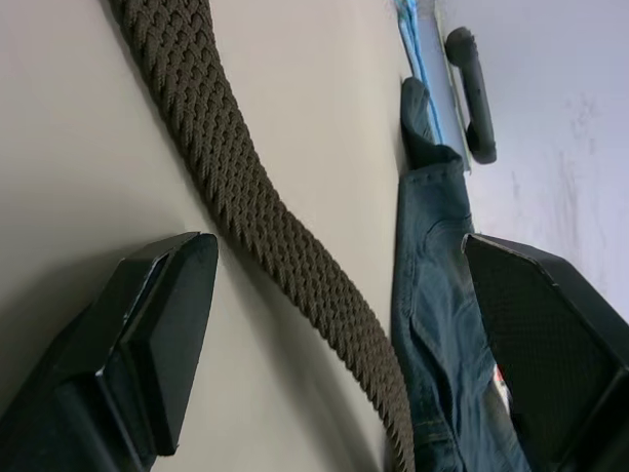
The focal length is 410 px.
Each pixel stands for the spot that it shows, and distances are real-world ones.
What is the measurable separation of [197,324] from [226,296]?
29mm

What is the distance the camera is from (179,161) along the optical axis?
0.335 feet

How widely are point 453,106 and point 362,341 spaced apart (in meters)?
0.474

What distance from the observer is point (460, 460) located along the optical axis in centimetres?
22.0

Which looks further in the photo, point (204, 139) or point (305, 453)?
point (305, 453)

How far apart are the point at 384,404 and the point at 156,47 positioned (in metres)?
0.131

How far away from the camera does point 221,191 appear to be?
10.6cm

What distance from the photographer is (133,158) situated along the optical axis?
0.295ft

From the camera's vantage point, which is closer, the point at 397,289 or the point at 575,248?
the point at 397,289

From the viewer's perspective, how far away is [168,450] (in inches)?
2.73

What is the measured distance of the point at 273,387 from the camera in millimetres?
127

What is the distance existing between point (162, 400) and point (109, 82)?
0.067 m

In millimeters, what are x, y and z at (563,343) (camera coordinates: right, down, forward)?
(40, 17, 65)

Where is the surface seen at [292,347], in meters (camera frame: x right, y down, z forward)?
(-0.008, 0.038, 0.140)

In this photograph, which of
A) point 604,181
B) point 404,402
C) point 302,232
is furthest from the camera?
point 604,181

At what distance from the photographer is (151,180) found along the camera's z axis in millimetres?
94

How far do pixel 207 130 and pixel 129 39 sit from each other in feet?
0.086

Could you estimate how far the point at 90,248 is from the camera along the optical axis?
0.260 ft

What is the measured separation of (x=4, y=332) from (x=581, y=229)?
36.06 inches

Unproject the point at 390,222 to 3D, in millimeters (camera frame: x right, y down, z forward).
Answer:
(52, -10, 283)

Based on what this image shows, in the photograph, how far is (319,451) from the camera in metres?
0.147

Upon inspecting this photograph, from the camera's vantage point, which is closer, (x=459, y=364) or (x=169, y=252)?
(x=169, y=252)

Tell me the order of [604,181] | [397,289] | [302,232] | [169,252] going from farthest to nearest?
1. [604,181]
2. [397,289]
3. [302,232]
4. [169,252]
